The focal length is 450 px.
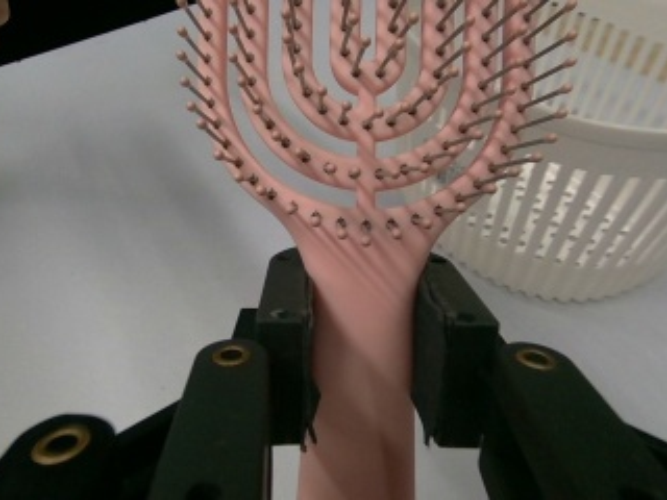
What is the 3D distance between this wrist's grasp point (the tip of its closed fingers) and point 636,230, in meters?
0.13

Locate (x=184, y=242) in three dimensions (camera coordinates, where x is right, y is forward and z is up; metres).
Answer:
(-0.086, 0.257, 0.004)

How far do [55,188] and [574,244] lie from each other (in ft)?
1.01

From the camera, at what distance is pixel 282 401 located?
0.07 meters

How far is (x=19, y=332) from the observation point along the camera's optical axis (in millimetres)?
225

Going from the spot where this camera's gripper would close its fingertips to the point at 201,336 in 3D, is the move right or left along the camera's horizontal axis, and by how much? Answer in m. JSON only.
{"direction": "left", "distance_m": 0.068}

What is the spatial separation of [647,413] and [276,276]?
6.98 inches

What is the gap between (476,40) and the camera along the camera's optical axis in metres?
0.07

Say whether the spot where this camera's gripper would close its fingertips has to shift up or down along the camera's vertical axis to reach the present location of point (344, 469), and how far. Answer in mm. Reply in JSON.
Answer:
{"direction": "down", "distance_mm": 34}

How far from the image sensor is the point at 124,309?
0.23 meters

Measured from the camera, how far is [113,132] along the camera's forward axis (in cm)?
33.5

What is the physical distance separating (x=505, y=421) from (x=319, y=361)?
0.03m

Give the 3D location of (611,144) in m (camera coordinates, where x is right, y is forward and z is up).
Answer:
(0.087, 0.146, 0.033)

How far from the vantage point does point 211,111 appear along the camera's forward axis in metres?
0.08

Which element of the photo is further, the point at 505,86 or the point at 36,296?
the point at 36,296

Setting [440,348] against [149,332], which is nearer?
[440,348]

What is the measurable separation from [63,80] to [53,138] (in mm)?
93

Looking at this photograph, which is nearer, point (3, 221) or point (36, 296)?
point (36, 296)

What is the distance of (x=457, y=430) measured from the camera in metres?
0.07

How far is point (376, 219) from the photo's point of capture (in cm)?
7.6

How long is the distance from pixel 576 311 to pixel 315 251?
7.05 inches

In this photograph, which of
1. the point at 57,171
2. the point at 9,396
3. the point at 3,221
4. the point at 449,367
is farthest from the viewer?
the point at 57,171

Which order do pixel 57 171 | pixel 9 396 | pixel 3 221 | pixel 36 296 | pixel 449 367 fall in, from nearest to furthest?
pixel 449 367 → pixel 9 396 → pixel 36 296 → pixel 3 221 → pixel 57 171

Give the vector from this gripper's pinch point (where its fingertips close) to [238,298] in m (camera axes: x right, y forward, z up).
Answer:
(-0.052, 0.117, -0.019)

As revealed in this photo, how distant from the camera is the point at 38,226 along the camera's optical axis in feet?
0.90

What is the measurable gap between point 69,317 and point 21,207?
10.8 centimetres

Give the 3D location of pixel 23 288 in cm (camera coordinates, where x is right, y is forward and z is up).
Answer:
(-17.3, 24.3, -2.2)
